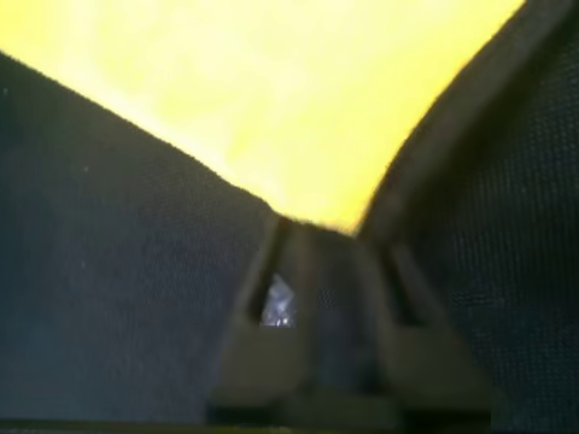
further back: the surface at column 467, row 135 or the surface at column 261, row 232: The surface at column 261, row 232
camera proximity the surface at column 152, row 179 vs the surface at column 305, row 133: The surface at column 305, row 133
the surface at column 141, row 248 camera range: 166mm
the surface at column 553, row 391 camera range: 118mm
